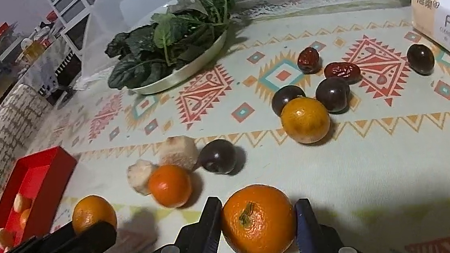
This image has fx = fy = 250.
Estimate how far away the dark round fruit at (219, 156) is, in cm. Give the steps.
True span ≈ 2.8 cm
Edge pixels: (198, 156), (236, 156)
Span in the image = 236 − 198 = 38 px
Distance = focal length × true span ÷ span in the image = 250 × 2.8 ÷ 38 = 18.4 cm
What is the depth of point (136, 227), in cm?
18.4
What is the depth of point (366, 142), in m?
0.16
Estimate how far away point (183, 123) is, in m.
0.25
